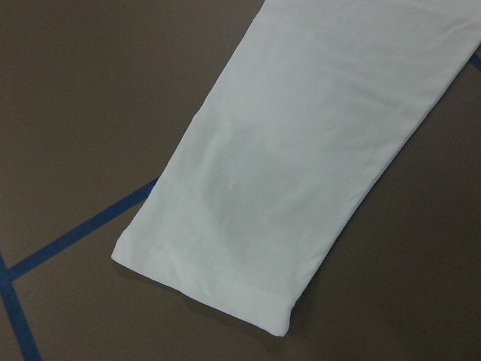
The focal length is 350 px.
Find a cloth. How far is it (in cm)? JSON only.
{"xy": [328, 83], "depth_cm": 28.8}
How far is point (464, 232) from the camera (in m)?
0.241
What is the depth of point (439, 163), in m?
0.259
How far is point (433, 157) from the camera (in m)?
0.261
